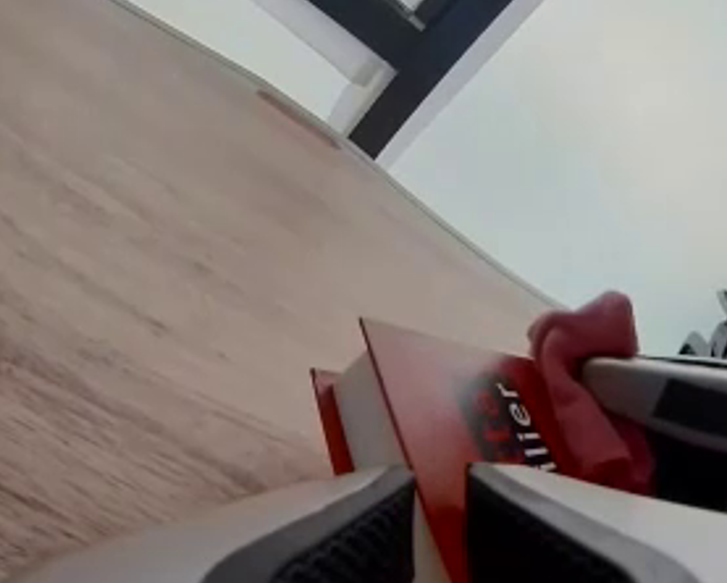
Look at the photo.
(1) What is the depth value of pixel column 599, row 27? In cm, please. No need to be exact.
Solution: The camera is 66 cm from pixel column 599, row 27.
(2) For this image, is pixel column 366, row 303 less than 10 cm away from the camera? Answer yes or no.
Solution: No.
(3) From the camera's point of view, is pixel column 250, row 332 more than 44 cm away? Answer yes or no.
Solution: No.
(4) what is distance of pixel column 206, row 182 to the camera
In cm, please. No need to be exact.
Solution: Close to 26 cm.
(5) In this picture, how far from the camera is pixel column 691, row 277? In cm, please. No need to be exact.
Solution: The camera is 103 cm from pixel column 691, row 277.
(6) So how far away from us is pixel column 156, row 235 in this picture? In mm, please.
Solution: 199 mm, roughly.
